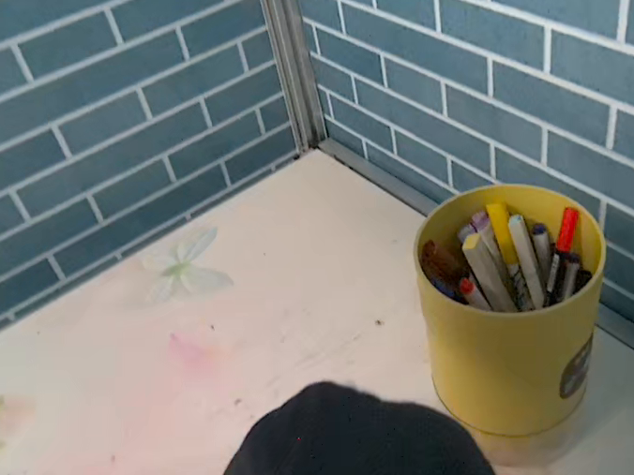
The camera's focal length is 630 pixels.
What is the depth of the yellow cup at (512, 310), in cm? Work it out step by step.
Actual span ≈ 10.4 cm
Opposite edges: (421, 299), (595, 320)
Apparent span = √((595 − 421)² + (320 − 299)²) = 175 px
Distance = focal length × actual span ÷ apparent span = 630 × 10.4 ÷ 175 = 37.4 cm
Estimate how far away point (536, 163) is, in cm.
55.3
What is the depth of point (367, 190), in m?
0.714
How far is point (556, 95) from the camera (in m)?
0.499
